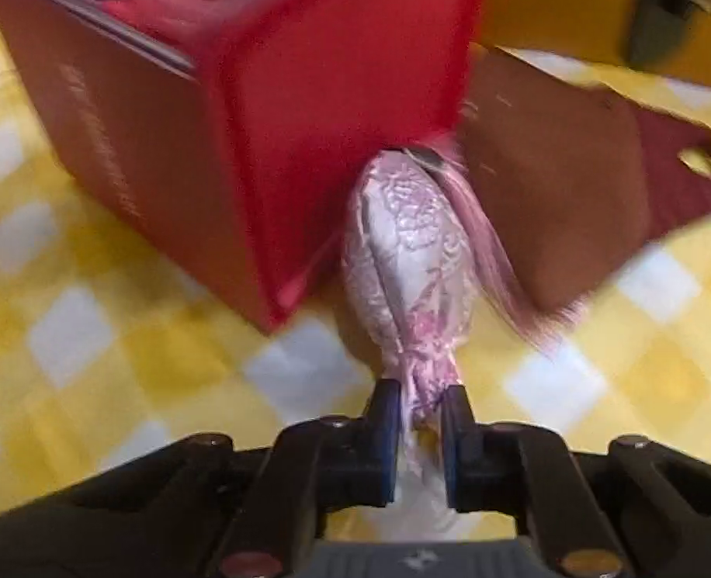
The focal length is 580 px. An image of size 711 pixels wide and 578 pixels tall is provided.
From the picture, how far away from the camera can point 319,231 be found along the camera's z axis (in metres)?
0.177

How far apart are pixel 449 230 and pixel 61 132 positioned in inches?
5.58

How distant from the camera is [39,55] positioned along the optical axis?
0.148 metres

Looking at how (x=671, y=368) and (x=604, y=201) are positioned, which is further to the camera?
(x=604, y=201)

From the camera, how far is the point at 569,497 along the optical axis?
0.070 m

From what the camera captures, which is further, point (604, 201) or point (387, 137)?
point (604, 201)

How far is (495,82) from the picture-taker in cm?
23.9

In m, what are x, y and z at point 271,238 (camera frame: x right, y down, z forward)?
(-0.022, -0.013, 0.151)

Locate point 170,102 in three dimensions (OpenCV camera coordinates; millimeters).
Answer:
(-40, -39, 115)

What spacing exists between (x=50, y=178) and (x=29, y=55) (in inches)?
2.90

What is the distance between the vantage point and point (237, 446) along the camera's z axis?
17.1 cm

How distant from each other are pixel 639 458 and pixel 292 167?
0.335ft

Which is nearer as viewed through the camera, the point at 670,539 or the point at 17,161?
the point at 670,539

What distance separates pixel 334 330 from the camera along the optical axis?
191mm

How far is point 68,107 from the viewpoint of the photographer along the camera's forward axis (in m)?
0.162

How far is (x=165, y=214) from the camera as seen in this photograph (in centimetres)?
16.9

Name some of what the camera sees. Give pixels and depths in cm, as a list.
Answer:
- red box (276, 65): 11.0 cm

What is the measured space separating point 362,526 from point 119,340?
9.9 centimetres
